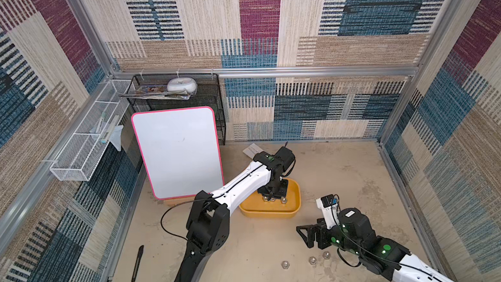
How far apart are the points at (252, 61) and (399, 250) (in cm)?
78.8
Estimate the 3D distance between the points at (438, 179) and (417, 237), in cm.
22.9
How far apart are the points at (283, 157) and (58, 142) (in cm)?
64.9
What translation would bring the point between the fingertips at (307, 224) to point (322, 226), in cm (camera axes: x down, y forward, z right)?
-2.1, -10.1, 2.3
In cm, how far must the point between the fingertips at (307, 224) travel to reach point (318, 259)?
17.0
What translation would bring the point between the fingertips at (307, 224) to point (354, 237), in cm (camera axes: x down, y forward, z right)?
-1.5, -19.0, 7.8
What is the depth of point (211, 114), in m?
0.849
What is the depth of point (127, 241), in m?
0.921
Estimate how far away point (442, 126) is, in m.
0.867
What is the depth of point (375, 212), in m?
0.982
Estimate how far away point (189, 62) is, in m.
0.938
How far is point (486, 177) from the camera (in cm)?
70.7
